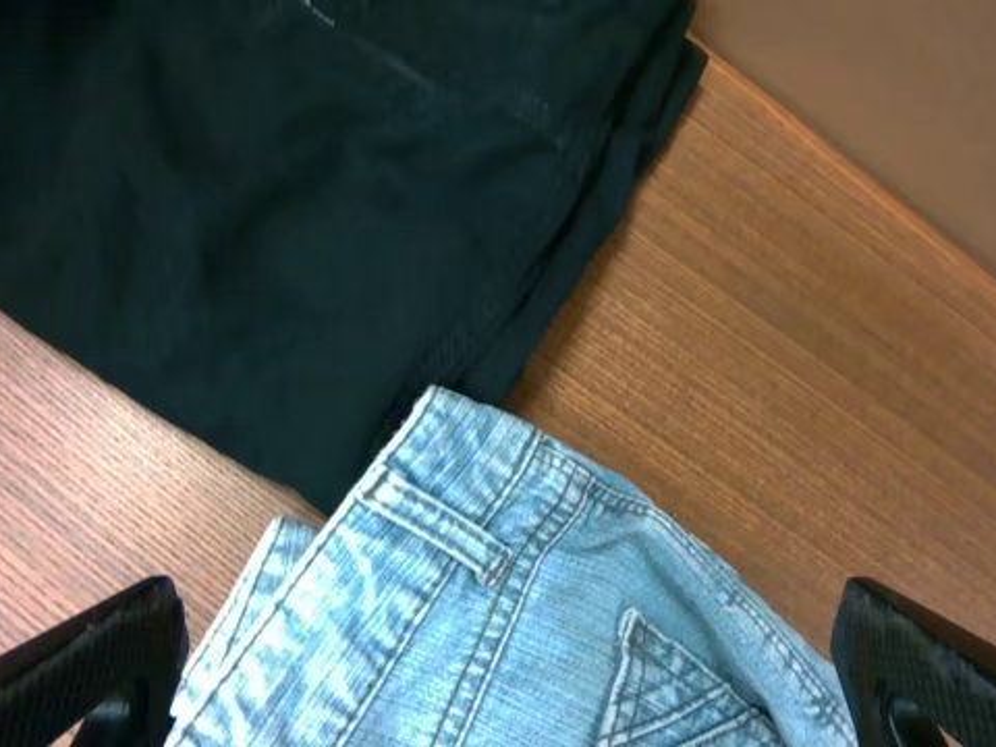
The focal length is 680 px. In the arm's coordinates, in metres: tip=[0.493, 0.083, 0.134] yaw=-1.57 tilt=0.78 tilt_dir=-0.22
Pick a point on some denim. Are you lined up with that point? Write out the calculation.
Denim: pixel (609, 656)
Spot straight below the gripper: (420, 596)
Error right in the picture ≈ 0.060 m
Error up in the picture ≈ -0.018 m
Picture right, in the arm's axes = (cos(yaw), sin(yaw)) = (cos(-1.57), sin(-1.57)) = (0.001, -1.000)
Picture up, in the arm's axes = (-sin(yaw), cos(yaw)) = (1.000, 0.001)
Move = error right × picture right + error up × picture up = 0.060 × (0.001, -1.000) + (-0.018) × (1.000, 0.001) = (-0.018, -0.060) m
Goal = tip + move = (0.493, 0.083) + (-0.018, -0.060) = (0.475, 0.023) m
Length of the move = √((-0.018)² + (-0.060)²) = 0.063 m
Lined up (within 0.02 m)? 0.063 ≥ 0.02, so no
